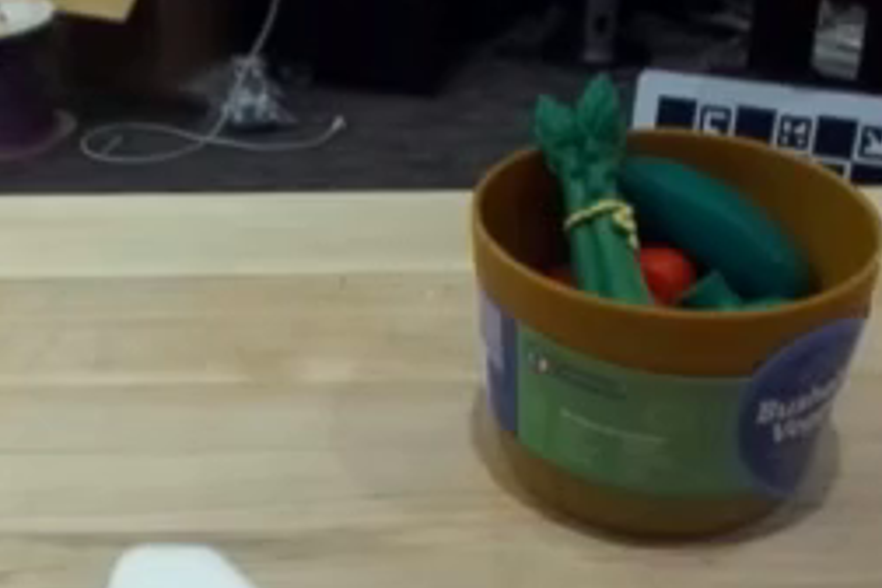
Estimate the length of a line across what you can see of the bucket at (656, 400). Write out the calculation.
Physical span ≈ 12.1 cm
Edges: (484, 334), (859, 334)
Span in the image = 859 - 484 = 375 px
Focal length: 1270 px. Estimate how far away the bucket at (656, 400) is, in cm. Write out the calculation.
Distance from the camera = focal length * physical span / span in the image = 1270 * 12.1 / 375 = 41.0 cm
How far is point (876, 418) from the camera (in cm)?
50.3
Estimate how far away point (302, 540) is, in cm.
44.9
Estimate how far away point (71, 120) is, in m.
3.238
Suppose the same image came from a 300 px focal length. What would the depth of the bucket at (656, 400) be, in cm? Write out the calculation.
Distance from the camera = focal length * physical span / span in the image = 300 * 12.1 / 375 = 9.7 cm
